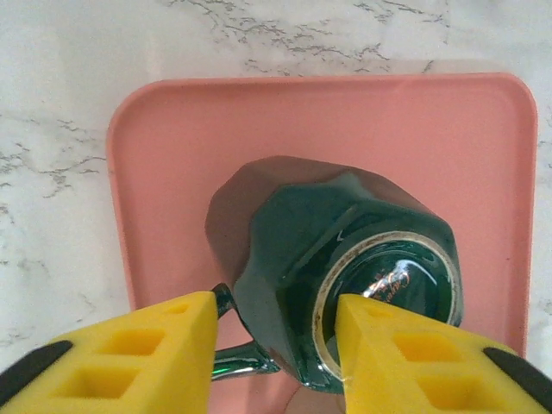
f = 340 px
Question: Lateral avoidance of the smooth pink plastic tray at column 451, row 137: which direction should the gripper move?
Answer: left

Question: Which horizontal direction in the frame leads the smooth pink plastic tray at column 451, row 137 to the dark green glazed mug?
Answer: left

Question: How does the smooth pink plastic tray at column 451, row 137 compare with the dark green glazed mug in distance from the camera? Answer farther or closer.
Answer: farther

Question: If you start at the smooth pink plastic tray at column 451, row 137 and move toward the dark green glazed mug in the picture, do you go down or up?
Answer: down

